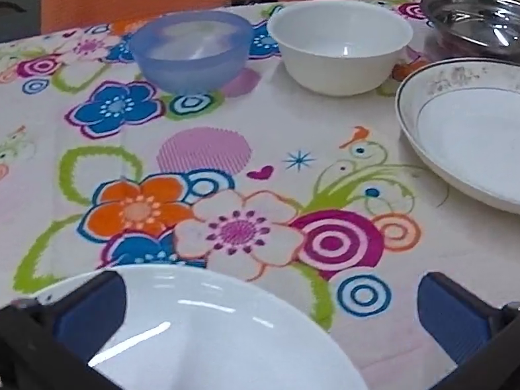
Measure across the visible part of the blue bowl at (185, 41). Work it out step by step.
Real span ≈ 8.7 cm
Opposite edges: (134, 57), (249, 48)
Span in pixels = √((249 − 134)² + (57 − 48)²) = 115 px
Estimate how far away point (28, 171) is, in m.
0.32
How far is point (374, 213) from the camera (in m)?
0.28
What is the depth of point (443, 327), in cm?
12.1
